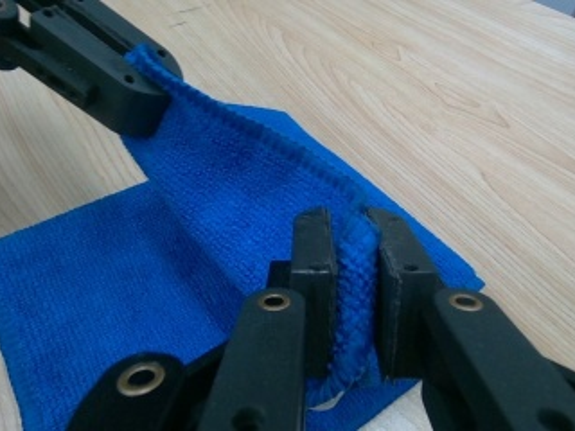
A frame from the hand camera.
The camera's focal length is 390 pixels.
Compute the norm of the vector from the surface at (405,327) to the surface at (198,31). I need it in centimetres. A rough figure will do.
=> About 32 cm
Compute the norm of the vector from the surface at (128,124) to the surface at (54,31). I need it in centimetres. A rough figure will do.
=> About 3 cm
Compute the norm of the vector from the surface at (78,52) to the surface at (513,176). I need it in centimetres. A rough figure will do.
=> About 22 cm
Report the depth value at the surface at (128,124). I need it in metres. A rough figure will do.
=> About 0.13 m
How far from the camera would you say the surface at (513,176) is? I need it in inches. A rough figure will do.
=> About 8 in
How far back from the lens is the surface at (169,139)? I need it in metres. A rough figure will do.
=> About 0.13 m
